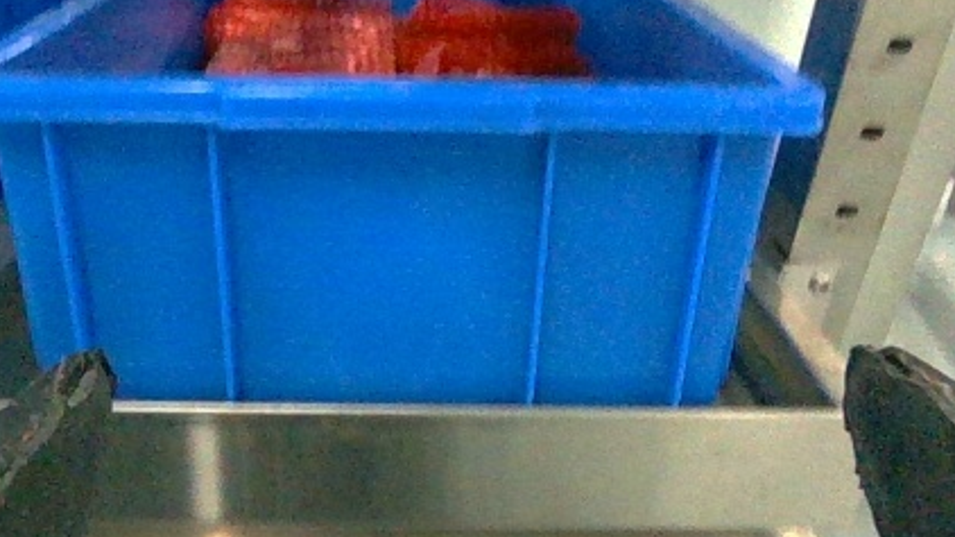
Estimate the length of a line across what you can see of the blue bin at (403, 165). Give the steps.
Actual span ≈ 31.7 cm
Endpoints: (0, 161), (767, 169)
Span in the image = √((767 - 0)² + (169 - 161)²) = 767 px
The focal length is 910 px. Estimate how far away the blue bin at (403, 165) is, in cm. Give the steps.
Depth = focal length · actual span / span in the image = 910 · 31.7 / 767 = 37.6 cm
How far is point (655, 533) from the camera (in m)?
0.44
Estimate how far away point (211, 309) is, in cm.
40.2
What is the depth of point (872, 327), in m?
0.60
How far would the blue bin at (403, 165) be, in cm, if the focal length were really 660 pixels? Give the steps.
Depth = focal length · actual span / span in the image = 660 · 31.7 / 767 = 27.3 cm
